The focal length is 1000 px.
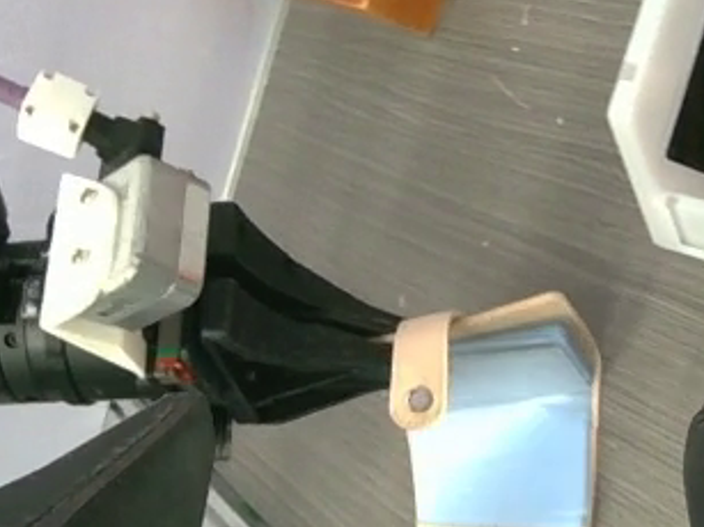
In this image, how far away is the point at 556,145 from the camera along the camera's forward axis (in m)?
0.475

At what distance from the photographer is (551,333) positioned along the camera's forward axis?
386 millimetres

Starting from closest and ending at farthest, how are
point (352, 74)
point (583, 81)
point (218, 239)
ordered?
point (218, 239), point (583, 81), point (352, 74)

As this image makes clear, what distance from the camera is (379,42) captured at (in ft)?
1.994

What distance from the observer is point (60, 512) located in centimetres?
10.1

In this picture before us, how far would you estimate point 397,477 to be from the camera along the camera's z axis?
529mm

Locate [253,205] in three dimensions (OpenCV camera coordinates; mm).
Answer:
(-65, -40, 700)

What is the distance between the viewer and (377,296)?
22.46 inches

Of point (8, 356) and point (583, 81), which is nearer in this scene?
point (8, 356)

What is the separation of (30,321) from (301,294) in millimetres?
96

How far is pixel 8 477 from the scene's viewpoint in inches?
31.84

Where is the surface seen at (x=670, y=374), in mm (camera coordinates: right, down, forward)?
(133, 46, 399)

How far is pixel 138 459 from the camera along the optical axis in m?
0.122

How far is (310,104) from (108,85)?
179mm

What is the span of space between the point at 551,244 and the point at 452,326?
10.7 cm

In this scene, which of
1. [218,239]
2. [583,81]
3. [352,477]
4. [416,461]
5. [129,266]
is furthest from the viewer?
[352,477]

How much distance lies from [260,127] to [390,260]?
0.192m

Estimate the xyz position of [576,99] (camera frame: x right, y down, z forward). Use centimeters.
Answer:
(10.8, -7.8, 46.9)

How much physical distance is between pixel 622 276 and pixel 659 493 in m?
0.096

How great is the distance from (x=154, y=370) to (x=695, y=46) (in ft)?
0.725

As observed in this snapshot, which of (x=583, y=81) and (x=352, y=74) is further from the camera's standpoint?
(x=352, y=74)

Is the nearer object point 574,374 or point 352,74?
point 574,374

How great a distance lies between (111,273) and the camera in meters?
0.292
